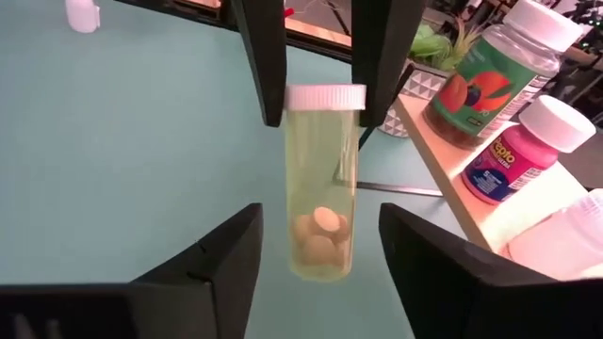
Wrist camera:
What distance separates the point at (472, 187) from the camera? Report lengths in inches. I'd estimate 9.2 inches.
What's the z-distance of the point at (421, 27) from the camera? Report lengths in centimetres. Estimated at 49.1 centimetres.
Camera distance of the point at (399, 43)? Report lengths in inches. Maybe 3.2 inches.
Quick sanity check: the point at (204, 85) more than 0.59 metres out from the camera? no
